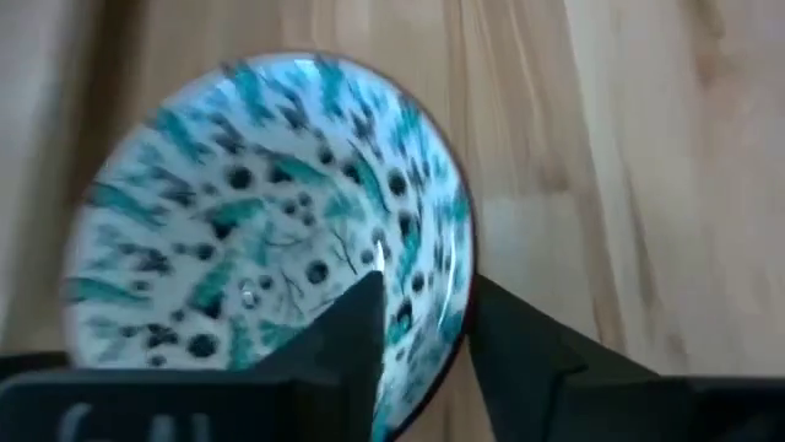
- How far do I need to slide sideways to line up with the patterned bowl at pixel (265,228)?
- left by 5.5 cm
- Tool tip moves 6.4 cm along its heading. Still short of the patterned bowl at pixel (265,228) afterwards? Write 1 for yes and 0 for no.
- 0
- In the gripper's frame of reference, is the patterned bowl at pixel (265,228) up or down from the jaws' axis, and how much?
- up by 0.7 cm
